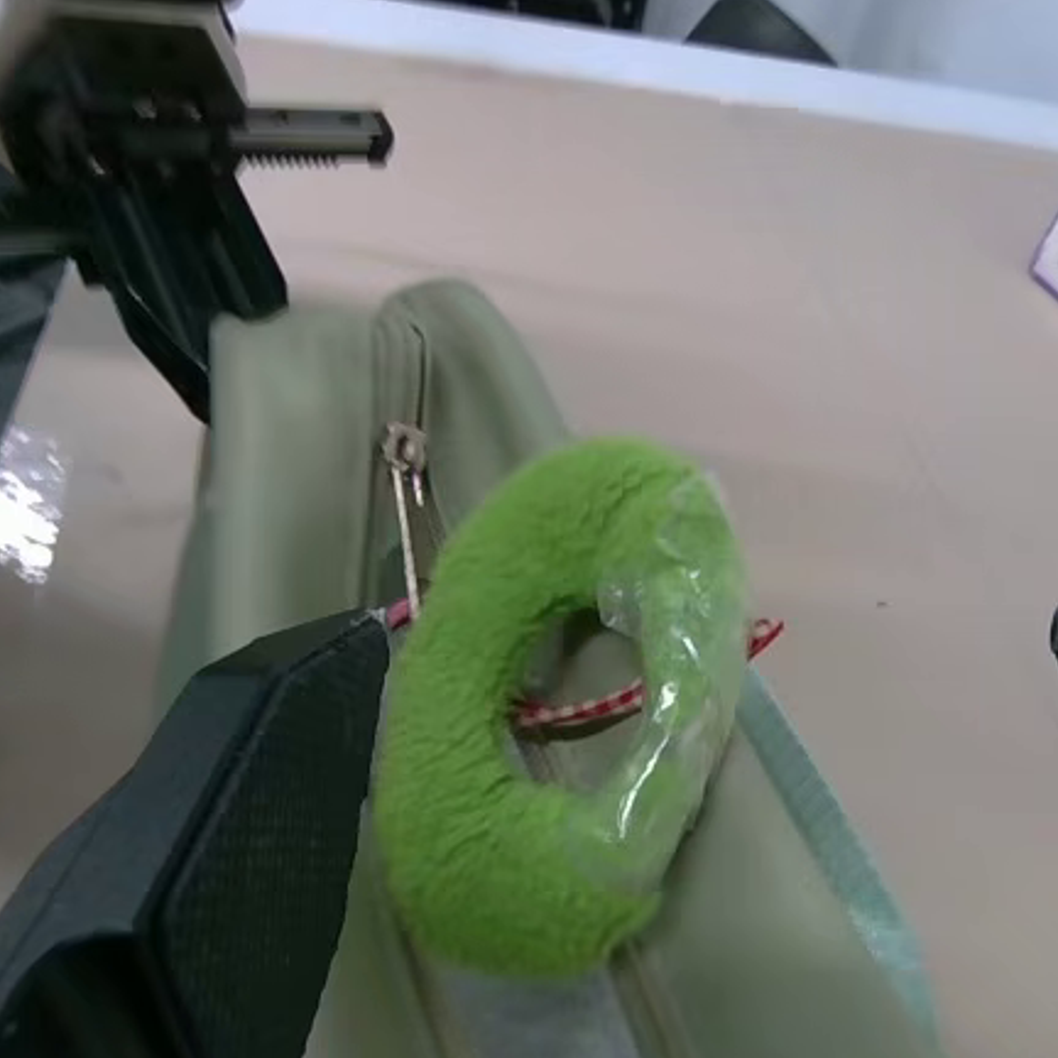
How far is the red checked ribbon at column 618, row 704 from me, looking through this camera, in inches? Maybe 5.7 inches.
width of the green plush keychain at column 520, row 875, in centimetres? Something like 5.0 centimetres.
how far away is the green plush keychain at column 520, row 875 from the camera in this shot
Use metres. Close to 0.131 metres.
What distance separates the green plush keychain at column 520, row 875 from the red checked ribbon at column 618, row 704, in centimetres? Looks like 2.8 centimetres.
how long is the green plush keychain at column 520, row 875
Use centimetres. Around 7.9 centimetres, longest side.
